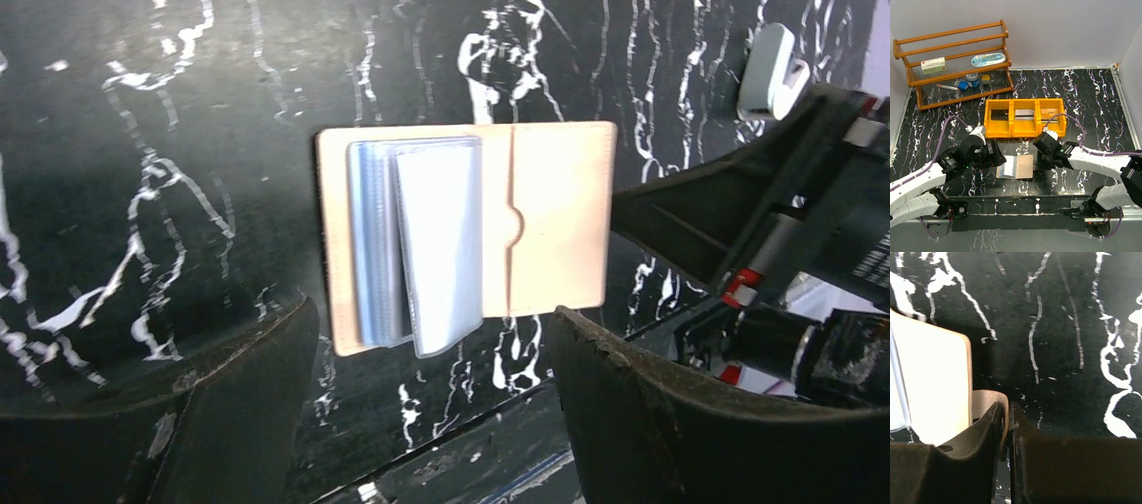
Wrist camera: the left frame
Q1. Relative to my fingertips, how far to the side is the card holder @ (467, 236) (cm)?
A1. 1.7 centimeters to the right

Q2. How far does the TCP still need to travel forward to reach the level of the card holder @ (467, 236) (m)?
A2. Around 0.067 meters

